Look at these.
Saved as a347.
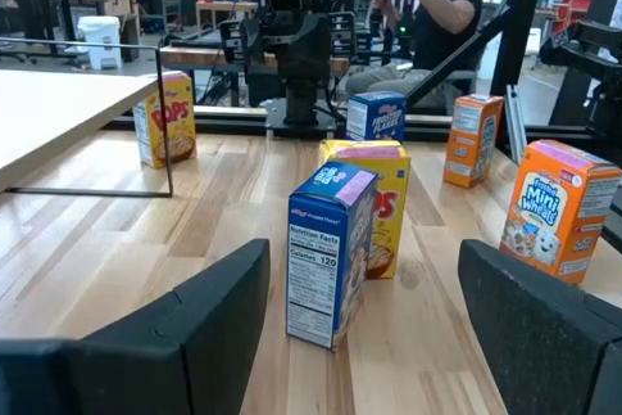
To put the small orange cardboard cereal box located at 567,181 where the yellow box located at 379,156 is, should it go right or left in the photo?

left

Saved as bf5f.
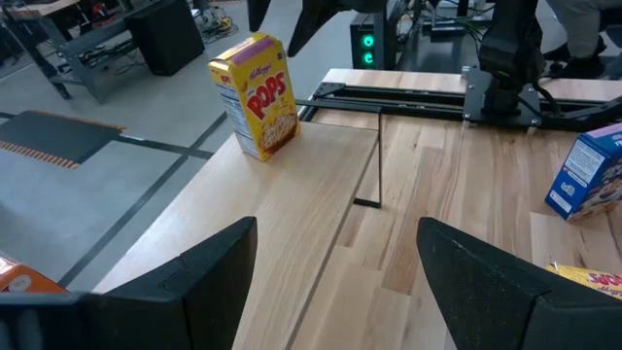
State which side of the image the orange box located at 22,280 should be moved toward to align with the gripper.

right

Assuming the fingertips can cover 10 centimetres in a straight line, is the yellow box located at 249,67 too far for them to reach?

yes

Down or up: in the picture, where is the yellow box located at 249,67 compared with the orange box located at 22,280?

up

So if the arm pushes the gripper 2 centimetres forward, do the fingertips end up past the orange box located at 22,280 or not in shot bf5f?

no

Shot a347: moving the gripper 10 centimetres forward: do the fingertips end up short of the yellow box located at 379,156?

yes

